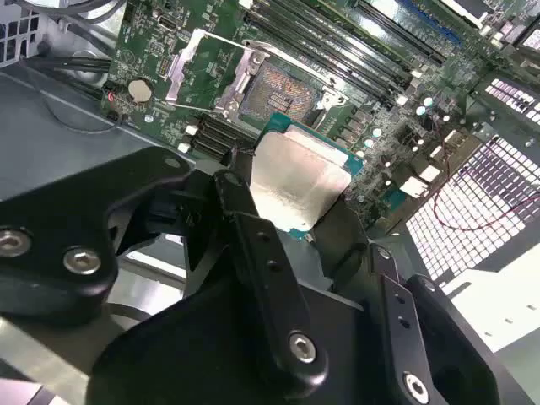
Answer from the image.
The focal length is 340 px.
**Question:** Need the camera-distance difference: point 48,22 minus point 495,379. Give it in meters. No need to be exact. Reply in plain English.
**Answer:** 0.20 meters farther.

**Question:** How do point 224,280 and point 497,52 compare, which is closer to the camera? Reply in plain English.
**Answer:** Point 224,280.

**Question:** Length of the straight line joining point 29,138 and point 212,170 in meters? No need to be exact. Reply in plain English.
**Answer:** Estimated: 0.21 meters.

